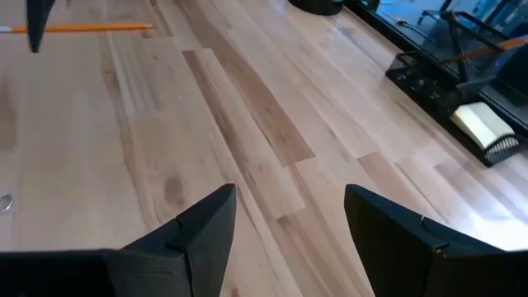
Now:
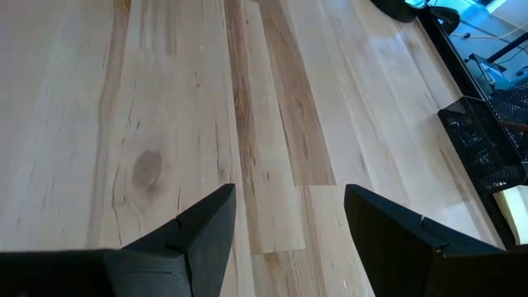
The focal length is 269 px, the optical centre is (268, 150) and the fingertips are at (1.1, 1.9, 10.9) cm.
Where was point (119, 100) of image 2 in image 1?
[137, 154]
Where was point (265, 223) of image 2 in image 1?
[269, 199]
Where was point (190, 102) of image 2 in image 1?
[186, 137]
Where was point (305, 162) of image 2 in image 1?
[286, 148]
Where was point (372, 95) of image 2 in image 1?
[324, 80]
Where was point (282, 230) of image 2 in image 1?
[284, 200]
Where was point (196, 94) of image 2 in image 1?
[188, 129]
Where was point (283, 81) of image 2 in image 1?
[249, 97]
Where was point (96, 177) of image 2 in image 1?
[142, 207]
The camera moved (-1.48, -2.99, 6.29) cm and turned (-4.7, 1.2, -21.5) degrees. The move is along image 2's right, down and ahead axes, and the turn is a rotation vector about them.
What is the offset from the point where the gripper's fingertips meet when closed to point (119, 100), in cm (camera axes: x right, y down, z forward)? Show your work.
Same point in image 1: (137, 154)
Lens distortion: small
With the camera's turn undone = (137, 154) rotated by (4.7, -1.2, 21.5) degrees = (141, 82)
Shift in x = 141 − 119 = 22 px
Pixels from centre = 141 − 268 = -127 px
Depth = (focal length × move right − pixels from centre × move ahead) ÷ shift = (269 × (-1.48) − (-127) × 6.29) ÷ 22 = (-398.12 − (-798.83)) ÷ 22 = 400.71 ÷ 22 = 18.2 cm
Right of the camera = (x − centre x) × depth ÷ focal length = (119 − 268) × 18.2 ÷ 269 = -10.1 cm
Down from the camera = (y − centre y) × depth ÷ focal length = (100 − 150) × 18.2 ÷ 269 = -3.4 cm
Offset = (right, down, depth) − fingertips = (-10.1, -3.4, 18.2) − (1.1, 1.9, 10.9) = (-11.2, -5.3, 7.3) cm
Between the fingers? no
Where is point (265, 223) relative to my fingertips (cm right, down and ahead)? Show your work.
Same point in image 1: (269, 199)
Lens distortion: small
With the camera's turn undone = (269, 199) rotated by (4.7, -1.2, 21.5) degrees = (250, 173)
Shift in y = 173 − 223 = -50 px
Pixels from centre = 173 − 150 = 23 px
Depth = (focal length × move down − pixels from centre × move ahead) ÷ shift = (269 × (-2.99) − 23 × 6.29) ÷ (-50) = (-804.31 − 144.67) ÷ (-50) = -948.98 ÷ (-50) = 19.0 cm
Right of the camera = (x − centre x) × depth ÷ focal length = (265 − 268) × 19.0 ÷ 269 = -0.2 cm
Down from the camera = (y − centre y) × depth ÷ focal length = (223 − 150) × 19.0 ÷ 269 = 5.2 cm
Offset = (right, down, depth) − fingertips = (-0.2, 5.2, 19.0) − (1.1, 1.9, 10.9) = (-1.3, 3.3, 8.1) cm
Between the fingers? no
